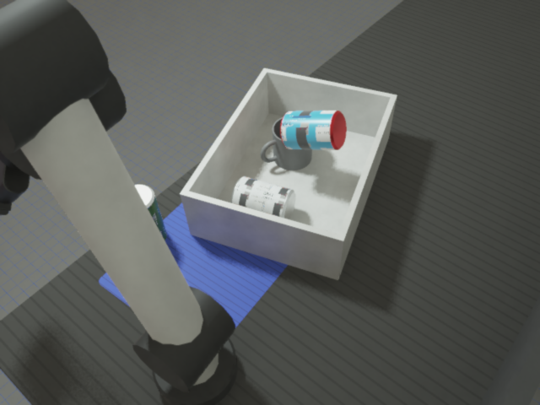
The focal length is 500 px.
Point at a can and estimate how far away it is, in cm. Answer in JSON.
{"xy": [313, 130], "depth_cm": 92.8}
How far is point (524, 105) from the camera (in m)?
1.199
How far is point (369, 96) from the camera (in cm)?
106.6
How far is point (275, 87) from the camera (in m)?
1.143
